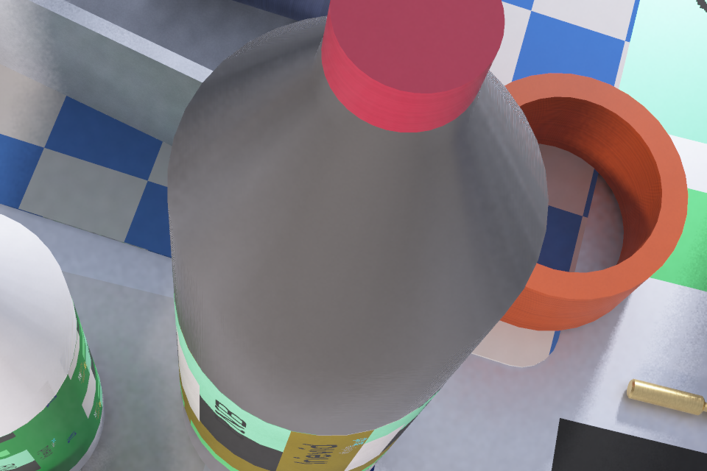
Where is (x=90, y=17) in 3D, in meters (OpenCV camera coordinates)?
(-0.099, -0.082, 0.462)

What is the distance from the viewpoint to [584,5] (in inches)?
22.71

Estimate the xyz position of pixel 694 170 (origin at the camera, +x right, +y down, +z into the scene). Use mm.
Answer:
(155, -30, 556)

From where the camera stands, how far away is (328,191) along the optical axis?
0.235m

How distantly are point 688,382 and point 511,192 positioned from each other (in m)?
0.296

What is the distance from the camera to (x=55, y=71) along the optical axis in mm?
511

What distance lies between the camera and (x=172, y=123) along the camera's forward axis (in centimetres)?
50.6

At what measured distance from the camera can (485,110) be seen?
0.238 metres

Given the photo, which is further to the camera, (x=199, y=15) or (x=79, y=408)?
(x=199, y=15)

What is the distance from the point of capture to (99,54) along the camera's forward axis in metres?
0.477

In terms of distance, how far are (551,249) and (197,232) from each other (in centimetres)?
29.4

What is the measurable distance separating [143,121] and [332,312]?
28.4 centimetres

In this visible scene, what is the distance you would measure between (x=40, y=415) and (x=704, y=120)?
0.340 meters

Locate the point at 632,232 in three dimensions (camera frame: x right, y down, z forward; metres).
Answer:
(0.120, -0.001, 0.526)

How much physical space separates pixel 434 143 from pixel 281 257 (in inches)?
1.75

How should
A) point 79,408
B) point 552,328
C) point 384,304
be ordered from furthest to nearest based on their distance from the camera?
point 552,328 > point 79,408 > point 384,304

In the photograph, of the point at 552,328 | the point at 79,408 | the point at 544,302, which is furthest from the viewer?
the point at 552,328

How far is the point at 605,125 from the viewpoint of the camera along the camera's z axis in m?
0.517

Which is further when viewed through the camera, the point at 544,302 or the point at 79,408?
the point at 544,302

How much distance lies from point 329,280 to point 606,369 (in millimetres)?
297

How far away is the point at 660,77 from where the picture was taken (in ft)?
1.870

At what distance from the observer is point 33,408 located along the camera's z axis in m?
0.358
